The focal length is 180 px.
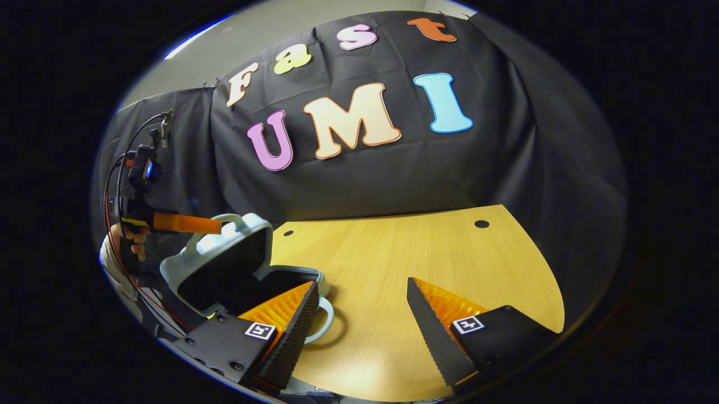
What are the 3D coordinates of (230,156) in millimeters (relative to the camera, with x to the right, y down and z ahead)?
(-771, -343, 840)

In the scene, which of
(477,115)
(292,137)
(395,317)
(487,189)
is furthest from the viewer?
(292,137)

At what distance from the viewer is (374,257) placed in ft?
1.746

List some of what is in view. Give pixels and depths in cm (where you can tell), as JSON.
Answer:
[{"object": "suitcase", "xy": [246, 264]}, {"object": "table", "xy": [421, 252], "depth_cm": 50.0}]

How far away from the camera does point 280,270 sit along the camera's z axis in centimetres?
45.0

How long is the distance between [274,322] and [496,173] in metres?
0.853

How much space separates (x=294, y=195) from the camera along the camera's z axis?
83.9cm

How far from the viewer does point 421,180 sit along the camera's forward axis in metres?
0.687

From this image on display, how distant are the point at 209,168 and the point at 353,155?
0.924m

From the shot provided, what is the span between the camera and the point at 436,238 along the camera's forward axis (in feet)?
1.800

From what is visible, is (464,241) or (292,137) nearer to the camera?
(464,241)

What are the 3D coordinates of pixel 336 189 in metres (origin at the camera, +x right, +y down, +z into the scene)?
(-0.099, -0.083, 0.784)

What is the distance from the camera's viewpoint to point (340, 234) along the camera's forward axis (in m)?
0.708

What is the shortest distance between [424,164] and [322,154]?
0.424 metres

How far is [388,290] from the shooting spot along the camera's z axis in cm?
39.5

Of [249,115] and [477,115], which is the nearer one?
[477,115]

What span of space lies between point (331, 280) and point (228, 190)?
37.46 inches

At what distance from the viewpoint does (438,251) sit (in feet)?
1.587
